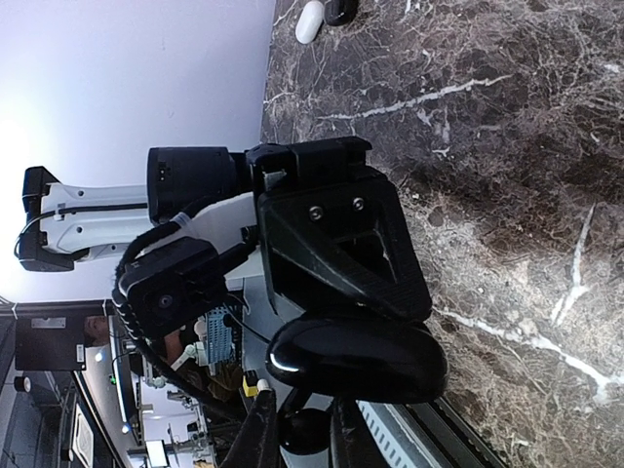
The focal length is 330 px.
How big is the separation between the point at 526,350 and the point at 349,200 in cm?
15.0

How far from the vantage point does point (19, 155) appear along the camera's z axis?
0.519 m

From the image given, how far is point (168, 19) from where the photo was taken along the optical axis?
0.536 m

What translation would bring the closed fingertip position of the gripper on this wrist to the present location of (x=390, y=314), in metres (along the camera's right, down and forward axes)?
(0.029, -0.025, 0.015)

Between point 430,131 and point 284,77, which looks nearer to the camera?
point 430,131

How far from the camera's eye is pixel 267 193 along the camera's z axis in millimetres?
157

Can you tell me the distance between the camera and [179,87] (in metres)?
0.600

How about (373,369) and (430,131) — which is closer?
(373,369)

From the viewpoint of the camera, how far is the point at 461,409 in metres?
0.216

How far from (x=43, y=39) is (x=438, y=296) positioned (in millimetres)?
793

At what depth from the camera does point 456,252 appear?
0.745 feet

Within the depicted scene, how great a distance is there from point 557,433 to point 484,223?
149 mm

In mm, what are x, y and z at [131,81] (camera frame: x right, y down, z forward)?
(-343, -307, 560)

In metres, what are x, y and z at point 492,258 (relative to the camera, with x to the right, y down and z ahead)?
(0.126, 0.016, 0.197)

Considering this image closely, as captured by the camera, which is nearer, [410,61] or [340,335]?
[340,335]

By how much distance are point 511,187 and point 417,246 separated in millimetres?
101

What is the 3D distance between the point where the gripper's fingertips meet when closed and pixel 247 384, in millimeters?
745

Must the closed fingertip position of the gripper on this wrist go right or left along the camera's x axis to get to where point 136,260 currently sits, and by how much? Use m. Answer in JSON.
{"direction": "left", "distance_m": 0.079}

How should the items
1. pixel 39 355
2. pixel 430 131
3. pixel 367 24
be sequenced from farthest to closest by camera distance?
pixel 39 355 → pixel 367 24 → pixel 430 131

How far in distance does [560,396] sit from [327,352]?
0.172 metres

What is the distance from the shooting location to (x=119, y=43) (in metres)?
0.520

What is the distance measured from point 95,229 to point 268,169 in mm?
202

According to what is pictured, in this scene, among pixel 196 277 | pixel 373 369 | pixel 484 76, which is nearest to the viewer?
pixel 373 369

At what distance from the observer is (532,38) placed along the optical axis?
0.480 feet

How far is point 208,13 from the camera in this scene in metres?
0.557

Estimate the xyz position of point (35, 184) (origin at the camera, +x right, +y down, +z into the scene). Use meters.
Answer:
(-0.262, -0.049, 0.252)

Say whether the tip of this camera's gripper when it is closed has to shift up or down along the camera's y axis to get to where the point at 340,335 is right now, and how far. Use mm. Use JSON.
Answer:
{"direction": "up", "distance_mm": 25}
